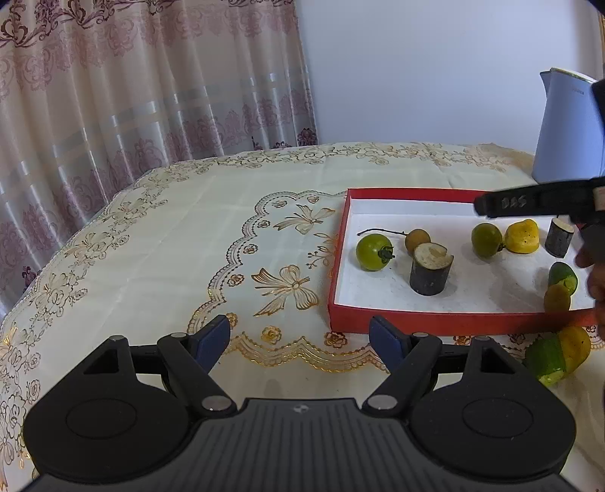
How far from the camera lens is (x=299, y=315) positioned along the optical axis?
23.7 centimetres

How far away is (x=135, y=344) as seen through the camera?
0.23 m

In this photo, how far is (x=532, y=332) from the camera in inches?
6.70

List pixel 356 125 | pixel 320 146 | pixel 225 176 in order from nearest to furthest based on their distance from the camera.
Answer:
1. pixel 225 176
2. pixel 320 146
3. pixel 356 125

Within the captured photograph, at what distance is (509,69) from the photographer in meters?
0.67

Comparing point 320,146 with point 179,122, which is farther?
point 179,122

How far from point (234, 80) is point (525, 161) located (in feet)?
3.09

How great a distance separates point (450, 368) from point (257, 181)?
44.1 cm

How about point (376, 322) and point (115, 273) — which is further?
point (115, 273)

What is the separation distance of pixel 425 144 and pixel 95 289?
0.66 meters

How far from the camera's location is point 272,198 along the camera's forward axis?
1.367 ft

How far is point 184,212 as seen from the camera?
42.6 cm

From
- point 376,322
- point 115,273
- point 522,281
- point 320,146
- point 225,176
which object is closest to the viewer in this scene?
point 376,322

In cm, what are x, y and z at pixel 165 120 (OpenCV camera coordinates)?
(-41.7, -40.4, 73.9)

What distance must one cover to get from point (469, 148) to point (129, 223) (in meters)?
0.70

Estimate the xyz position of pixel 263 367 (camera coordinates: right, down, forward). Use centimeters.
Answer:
(-2.8, 8.8, 20.1)

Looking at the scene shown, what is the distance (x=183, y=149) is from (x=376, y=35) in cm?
86.8

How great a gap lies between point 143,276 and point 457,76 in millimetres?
1180

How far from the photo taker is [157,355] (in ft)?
0.27

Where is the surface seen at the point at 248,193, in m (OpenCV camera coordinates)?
(-0.083, -0.094, 0.444)

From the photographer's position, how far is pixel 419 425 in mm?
51

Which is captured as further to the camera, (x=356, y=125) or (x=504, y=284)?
(x=356, y=125)

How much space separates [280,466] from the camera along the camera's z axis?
4.3 centimetres
